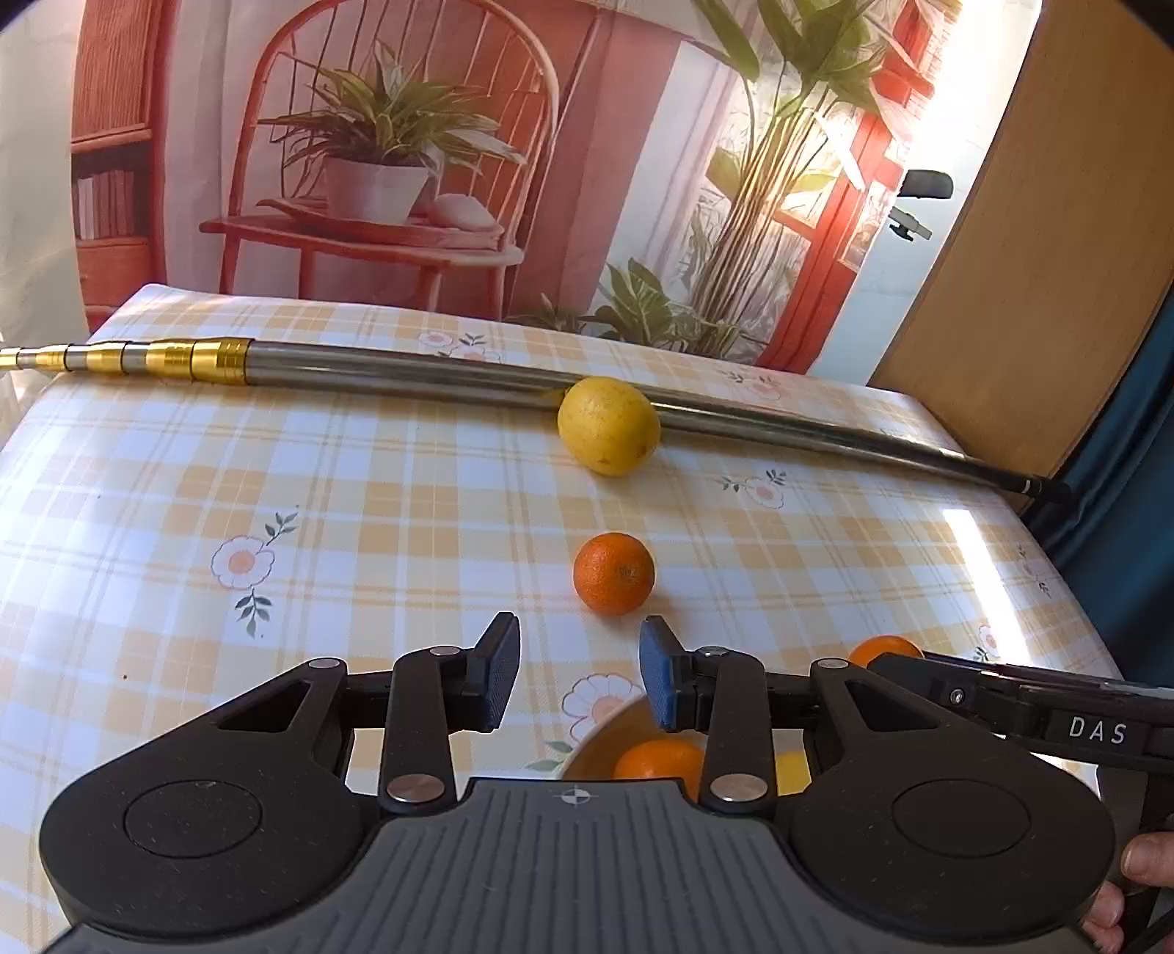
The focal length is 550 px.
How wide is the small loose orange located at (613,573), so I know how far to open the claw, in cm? ~3.8 cm
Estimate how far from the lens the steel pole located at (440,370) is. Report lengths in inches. ~12.8 in
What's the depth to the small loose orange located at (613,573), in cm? ~24.3 cm
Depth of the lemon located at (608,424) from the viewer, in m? ~0.298 m
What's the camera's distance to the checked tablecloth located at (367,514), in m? ~0.260 m
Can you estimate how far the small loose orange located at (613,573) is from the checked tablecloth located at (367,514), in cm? ~12.4 cm
